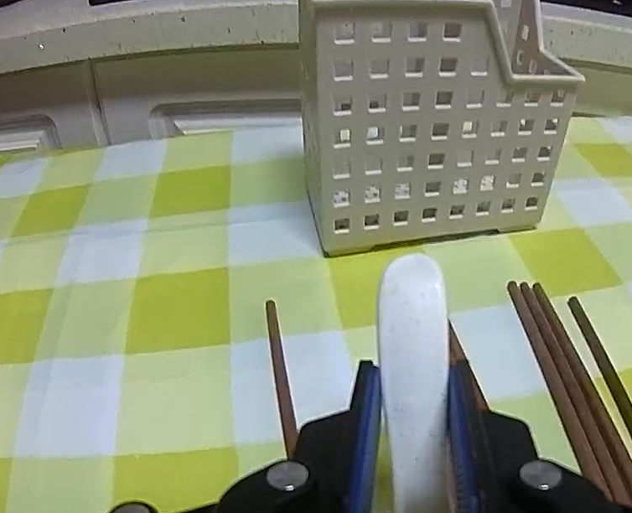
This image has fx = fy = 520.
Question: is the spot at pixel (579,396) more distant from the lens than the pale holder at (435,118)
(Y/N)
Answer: N

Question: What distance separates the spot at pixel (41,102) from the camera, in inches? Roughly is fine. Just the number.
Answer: 20

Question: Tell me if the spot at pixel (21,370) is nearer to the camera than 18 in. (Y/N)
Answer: Y

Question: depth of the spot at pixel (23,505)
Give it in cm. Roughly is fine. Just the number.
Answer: 18

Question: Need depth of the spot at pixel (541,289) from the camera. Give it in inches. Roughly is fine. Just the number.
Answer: 11

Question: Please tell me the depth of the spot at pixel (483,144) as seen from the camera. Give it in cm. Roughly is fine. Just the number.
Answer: 26

